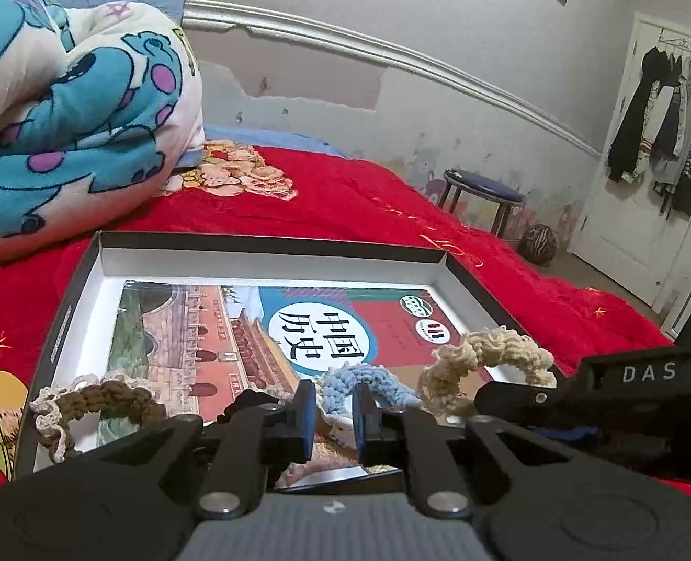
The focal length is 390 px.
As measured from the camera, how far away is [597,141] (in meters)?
2.246

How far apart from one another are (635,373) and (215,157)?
0.665 meters

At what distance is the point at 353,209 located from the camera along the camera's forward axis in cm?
53.2

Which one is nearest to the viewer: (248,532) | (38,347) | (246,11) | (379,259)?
(248,532)

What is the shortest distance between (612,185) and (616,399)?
301.4cm

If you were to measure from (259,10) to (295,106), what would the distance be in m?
0.354

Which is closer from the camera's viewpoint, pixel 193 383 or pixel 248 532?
pixel 248 532

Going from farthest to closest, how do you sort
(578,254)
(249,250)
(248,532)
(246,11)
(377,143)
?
1. (578,254)
2. (377,143)
3. (246,11)
4. (249,250)
5. (248,532)

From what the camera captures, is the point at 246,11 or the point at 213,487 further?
the point at 246,11

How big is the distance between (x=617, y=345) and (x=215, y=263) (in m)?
0.431

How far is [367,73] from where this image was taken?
1244mm

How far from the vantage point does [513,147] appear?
181.2cm

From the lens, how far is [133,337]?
0.226 meters

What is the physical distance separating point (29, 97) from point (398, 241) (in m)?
0.441

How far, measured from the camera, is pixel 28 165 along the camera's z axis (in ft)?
0.821

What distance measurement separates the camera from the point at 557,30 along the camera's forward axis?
1.545 metres

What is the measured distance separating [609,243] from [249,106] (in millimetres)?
2632

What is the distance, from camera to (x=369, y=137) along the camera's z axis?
1.385 metres

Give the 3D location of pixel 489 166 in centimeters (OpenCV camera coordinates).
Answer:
(71.5, -56.8, 178.8)

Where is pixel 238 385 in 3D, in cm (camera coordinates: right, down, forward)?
(-6.3, 6.2, 22.0)

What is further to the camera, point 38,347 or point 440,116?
point 440,116

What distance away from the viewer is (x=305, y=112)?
1215 mm

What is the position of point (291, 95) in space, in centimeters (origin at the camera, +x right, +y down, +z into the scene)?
(-17.3, -60.4, 116.1)
